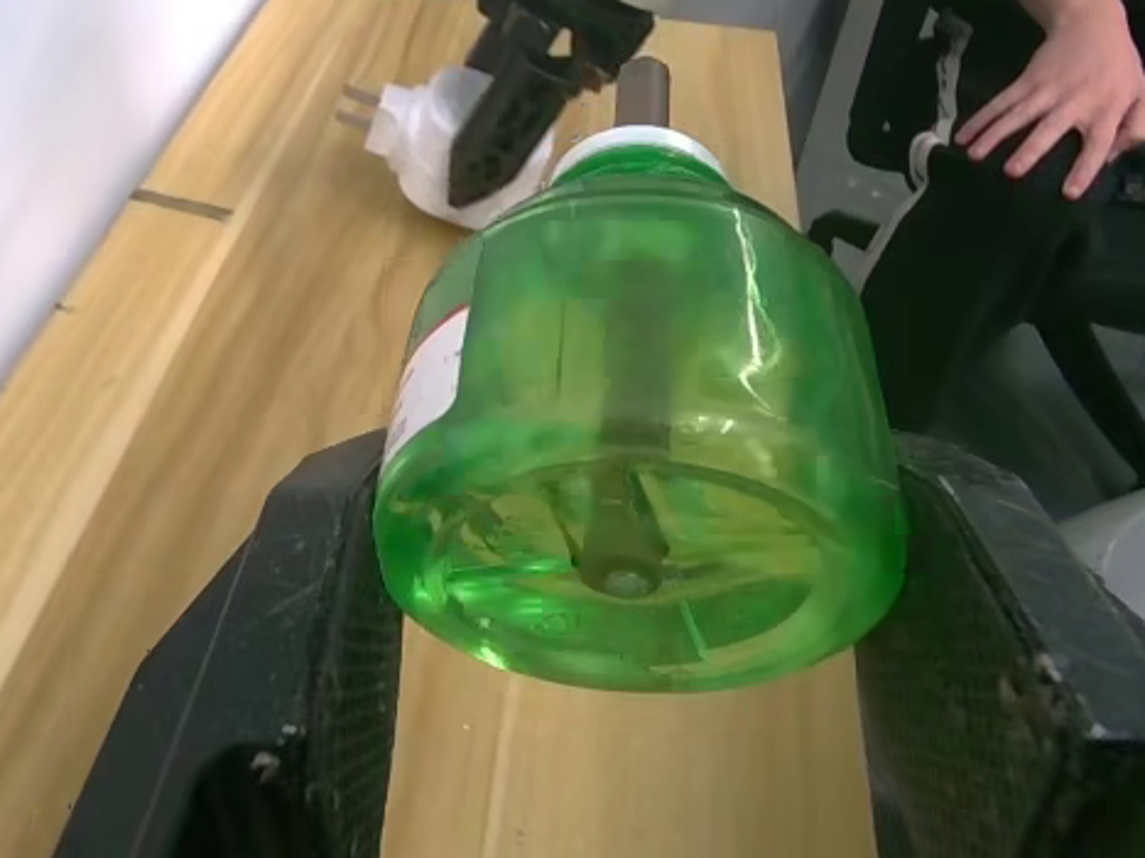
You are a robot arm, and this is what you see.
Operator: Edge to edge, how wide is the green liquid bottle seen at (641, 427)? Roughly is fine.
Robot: Approx. 4 centimetres
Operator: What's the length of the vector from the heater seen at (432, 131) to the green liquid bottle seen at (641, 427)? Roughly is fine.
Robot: Approx. 31 centimetres
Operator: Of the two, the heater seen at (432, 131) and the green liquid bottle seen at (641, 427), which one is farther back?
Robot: The heater
